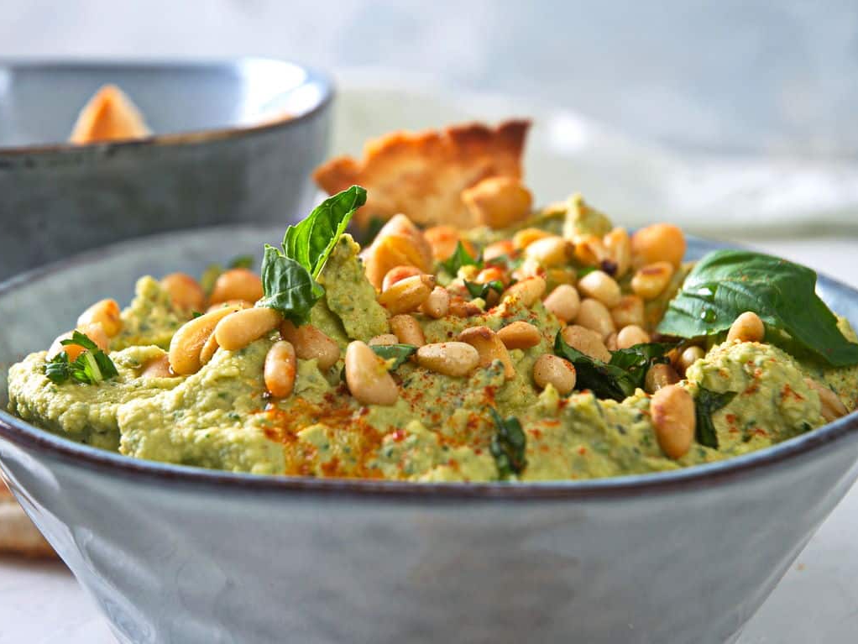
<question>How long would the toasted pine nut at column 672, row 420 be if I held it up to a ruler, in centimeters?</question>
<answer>about 1.0 cm</answer>
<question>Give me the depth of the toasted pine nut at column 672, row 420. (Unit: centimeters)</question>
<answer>about 25.3 cm</answer>
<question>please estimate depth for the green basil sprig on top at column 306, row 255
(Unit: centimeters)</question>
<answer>about 28.1 cm</answer>
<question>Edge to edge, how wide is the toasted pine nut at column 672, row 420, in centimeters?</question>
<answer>about 0.6 cm</answer>
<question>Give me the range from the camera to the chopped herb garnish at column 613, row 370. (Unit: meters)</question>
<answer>about 0.278 m</answer>
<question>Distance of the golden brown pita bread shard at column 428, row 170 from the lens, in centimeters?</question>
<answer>about 36.6 cm</answer>
